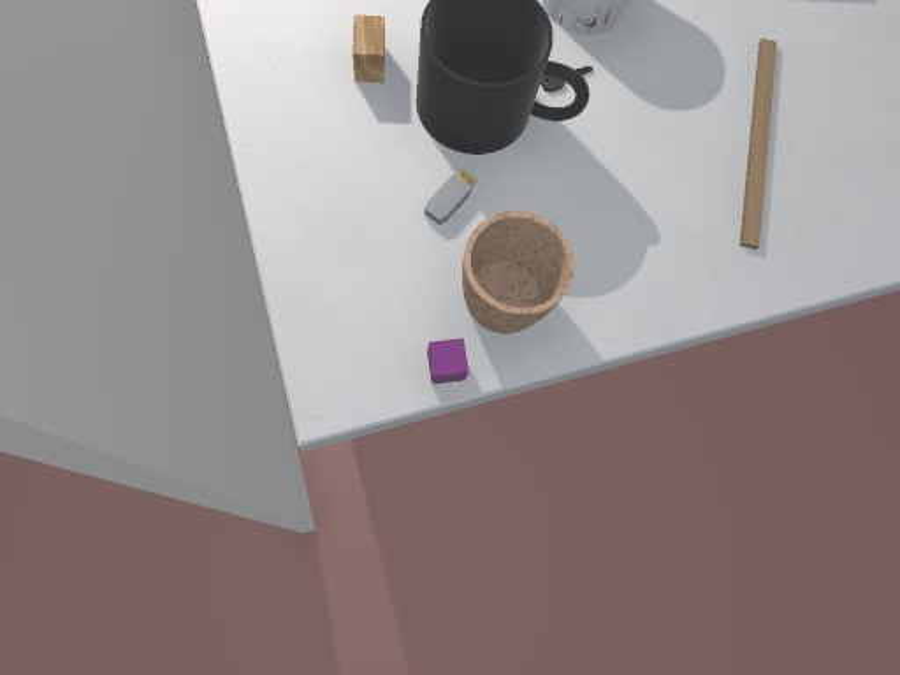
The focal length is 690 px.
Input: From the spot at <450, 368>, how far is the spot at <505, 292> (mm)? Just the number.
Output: 75
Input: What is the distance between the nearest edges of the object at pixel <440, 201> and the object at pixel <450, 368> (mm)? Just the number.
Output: 94
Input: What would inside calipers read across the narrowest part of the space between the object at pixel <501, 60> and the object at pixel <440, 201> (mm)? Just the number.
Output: 18
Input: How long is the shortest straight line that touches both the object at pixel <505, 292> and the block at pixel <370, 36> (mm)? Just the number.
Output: 163
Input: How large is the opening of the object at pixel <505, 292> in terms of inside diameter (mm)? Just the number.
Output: 62
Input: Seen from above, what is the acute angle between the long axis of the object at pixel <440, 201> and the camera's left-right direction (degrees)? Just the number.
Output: 52
